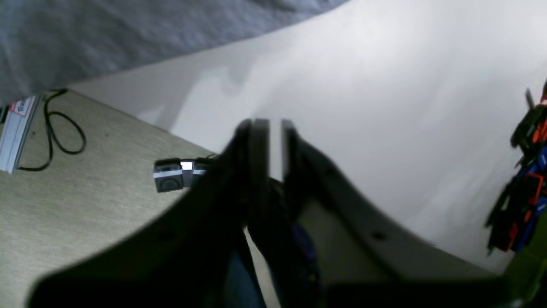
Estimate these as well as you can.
Quick one: the spot at 489,211 nearer the lens than the spot at 262,46?
=> no
Which is farther from the spot the photo was taken from, the spot at 368,251 or the spot at 258,116?
=> spot at 258,116
Compute the depth of the spot at 457,192 in camera coordinates. [inches]
=> 15.5
Which is farther out, the spot at 542,122 or the spot at 261,16?
=> spot at 542,122
For the log: distance between the spot at 262,46 and the spot at 368,251 (inches)?
=> 7.2
